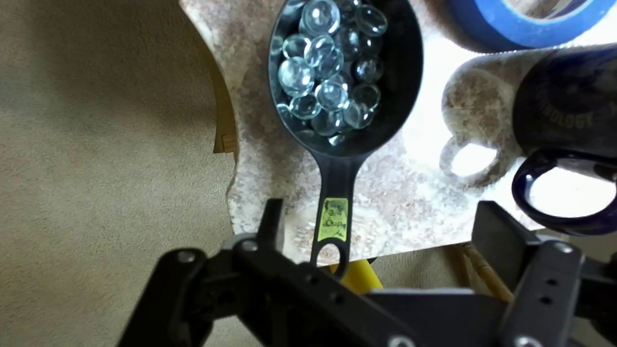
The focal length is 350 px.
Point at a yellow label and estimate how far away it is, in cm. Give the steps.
Position in the image: (333, 224)
Endpoints: (320, 219), (347, 220)
Size in pixels = √((347 − 320)² + (220 − 219)²) = 27 px
Physical size ≈ 1.5 cm
Distance = focal length × physical size ÷ size in pixels = 350 × 1.5 ÷ 27 = 19.4 cm
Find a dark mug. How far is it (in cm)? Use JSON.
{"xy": [564, 114], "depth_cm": 20.1}
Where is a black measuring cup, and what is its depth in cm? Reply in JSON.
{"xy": [339, 158], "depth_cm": 19.0}
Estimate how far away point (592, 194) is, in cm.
27.0
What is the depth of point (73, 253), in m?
0.770
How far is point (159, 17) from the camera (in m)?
0.681
